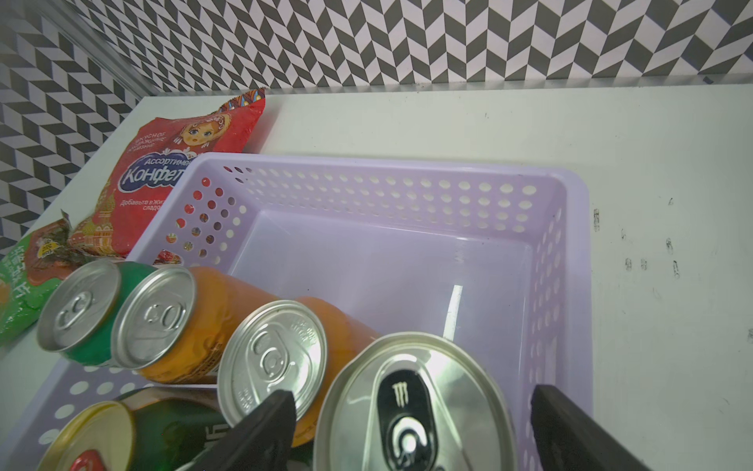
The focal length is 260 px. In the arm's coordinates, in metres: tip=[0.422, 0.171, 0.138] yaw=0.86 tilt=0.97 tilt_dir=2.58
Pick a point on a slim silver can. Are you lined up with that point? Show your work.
Slim silver can: at (411, 407)
Going straight down, the gripper lands at: (396, 395)
Gap right in the image ≈ 0.008 m
Gap up in the image ≈ -0.003 m
Image right, in the arm's axes = (cos(yaw), sin(yaw)) = (cos(0.86), sin(0.86)) = (0.652, 0.758)
Image up, in the arm's axes = (-sin(yaw), cos(yaw)) = (-0.758, 0.652)
Move = gap right × image right + gap up × image up = 0.008 × (0.652, 0.758) + (-0.003) × (-0.758, 0.652) = (0.007, 0.004) m
Target = tip + move = (0.422, 0.171) + (0.007, 0.004) = (0.429, 0.175) m
Length of the move = √(0.007² + 0.004²) = 0.008 m
Lined up (within 0.02 m)? 0.008 < 0.02, so yes
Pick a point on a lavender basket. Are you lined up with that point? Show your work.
Lavender basket: at (367, 191)
Going straight down, the gripper lands at: (396, 395)
Gap right in the image ≈ -0.042 m
Gap up in the image ≈ 0.147 m
Image right, in the arm's axes = (cos(yaw), sin(yaw)) = (cos(0.86), sin(0.86)) = (0.652, 0.758)
Image up, in the arm's axes = (-sin(yaw), cos(yaw)) = (-0.758, 0.652)
Move = gap right × image right + gap up × image up = -0.042 × (0.652, 0.758) + 0.147 × (-0.758, 0.652) = (-0.139, 0.064) m
Target = tip + move = (0.422, 0.171) + (-0.139, 0.064) = (0.283, 0.235) m
Length of the move = √((-0.139)² + 0.064²) = 0.153 m
Lined up (within 0.02 m)? 0.153 ≥ 0.02, so no
